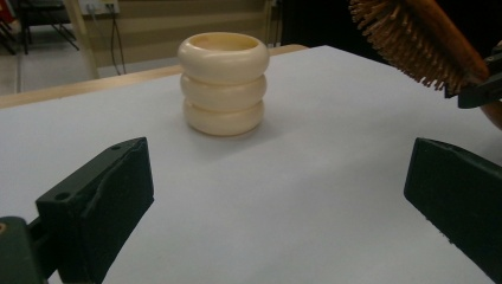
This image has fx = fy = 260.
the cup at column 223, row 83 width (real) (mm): 97
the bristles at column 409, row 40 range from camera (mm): 198
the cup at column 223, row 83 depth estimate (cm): 26.7
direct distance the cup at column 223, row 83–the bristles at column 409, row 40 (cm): 16.7
